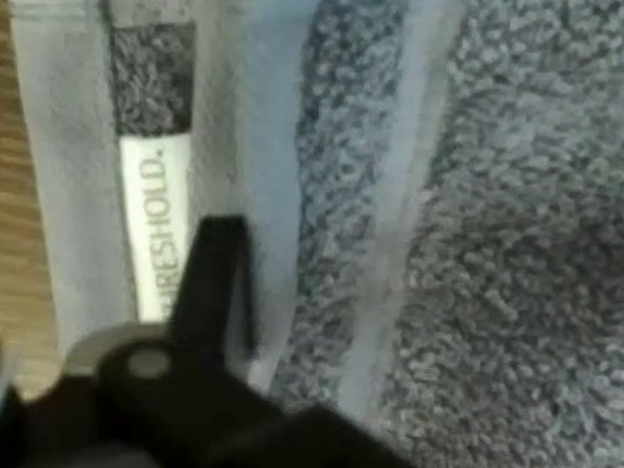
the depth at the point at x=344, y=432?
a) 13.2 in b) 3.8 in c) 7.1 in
b
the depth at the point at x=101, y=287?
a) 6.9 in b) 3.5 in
a
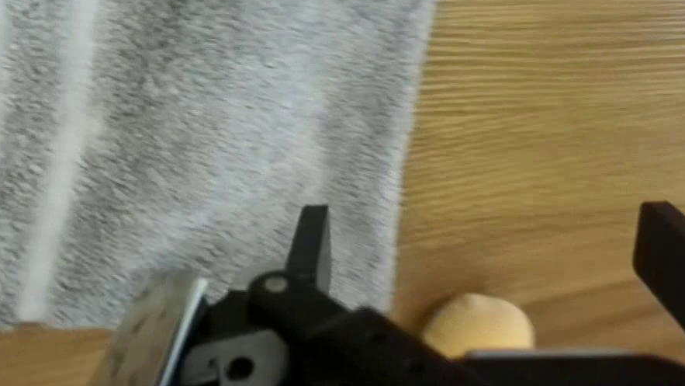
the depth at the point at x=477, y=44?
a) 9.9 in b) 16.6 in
a
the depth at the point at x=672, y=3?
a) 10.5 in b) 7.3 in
a
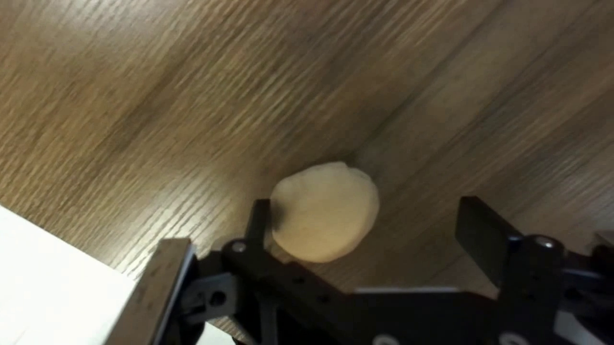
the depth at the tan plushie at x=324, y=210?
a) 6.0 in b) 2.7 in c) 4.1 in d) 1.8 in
a
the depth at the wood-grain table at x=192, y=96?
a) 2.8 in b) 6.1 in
b
